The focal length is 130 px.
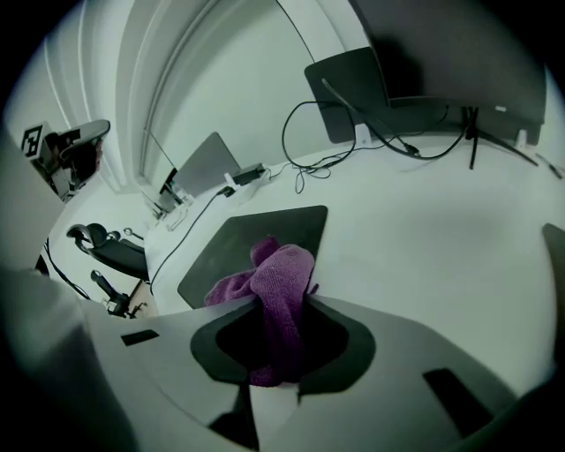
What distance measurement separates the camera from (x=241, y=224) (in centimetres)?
27.5

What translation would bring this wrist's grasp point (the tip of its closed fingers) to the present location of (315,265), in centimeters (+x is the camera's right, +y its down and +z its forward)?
(4.0, -0.9, 3.5)

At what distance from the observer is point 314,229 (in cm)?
17.4

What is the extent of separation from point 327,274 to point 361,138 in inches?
15.51

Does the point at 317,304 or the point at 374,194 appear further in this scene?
the point at 374,194

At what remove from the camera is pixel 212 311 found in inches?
2.62

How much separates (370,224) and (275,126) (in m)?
0.722

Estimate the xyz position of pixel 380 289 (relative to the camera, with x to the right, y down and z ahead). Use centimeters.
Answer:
(8.3, 5.5, 9.5)

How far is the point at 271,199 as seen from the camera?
308mm

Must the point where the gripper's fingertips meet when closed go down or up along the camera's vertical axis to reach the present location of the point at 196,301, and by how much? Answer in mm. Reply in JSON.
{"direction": "down", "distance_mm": 65}

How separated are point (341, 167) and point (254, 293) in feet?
0.982

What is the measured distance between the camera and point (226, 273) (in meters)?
0.185

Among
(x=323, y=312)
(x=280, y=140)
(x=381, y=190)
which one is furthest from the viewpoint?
(x=280, y=140)

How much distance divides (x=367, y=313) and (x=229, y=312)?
3.21 inches

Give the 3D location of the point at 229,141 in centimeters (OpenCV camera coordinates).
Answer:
(-38.7, -57.6, 78.4)

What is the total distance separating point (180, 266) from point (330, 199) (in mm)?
378

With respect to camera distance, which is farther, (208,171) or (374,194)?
(208,171)

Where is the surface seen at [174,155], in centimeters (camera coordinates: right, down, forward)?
(-122.7, -77.2, 111.5)

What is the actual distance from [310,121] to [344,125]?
316 mm

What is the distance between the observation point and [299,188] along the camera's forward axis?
0.934 ft

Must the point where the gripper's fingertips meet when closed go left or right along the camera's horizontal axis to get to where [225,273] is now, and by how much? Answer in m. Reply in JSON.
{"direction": "left", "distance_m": 0.084}

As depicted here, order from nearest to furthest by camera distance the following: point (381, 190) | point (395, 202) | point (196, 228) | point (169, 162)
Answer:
1. point (395, 202)
2. point (381, 190)
3. point (196, 228)
4. point (169, 162)

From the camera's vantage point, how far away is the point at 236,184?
0.390 metres

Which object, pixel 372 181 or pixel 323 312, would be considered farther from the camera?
pixel 372 181

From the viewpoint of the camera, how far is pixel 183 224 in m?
0.574

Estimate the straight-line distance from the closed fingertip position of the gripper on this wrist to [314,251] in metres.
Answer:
0.064

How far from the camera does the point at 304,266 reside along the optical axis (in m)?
0.110
